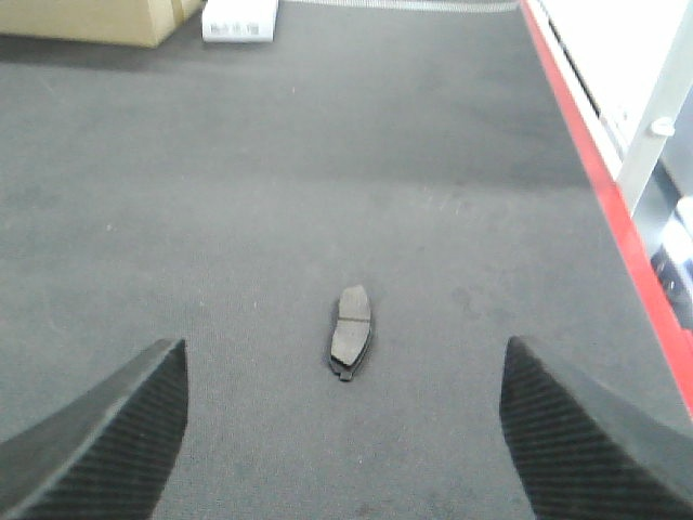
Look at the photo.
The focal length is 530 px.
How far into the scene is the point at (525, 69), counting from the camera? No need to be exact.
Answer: 101 centimeters
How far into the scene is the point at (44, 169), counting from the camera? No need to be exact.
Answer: 63 centimeters
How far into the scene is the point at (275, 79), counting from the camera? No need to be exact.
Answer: 96 centimeters
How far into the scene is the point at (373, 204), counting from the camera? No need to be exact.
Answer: 69 centimeters
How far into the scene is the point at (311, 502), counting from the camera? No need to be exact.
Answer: 41 centimeters
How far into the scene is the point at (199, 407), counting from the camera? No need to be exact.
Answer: 46 centimeters
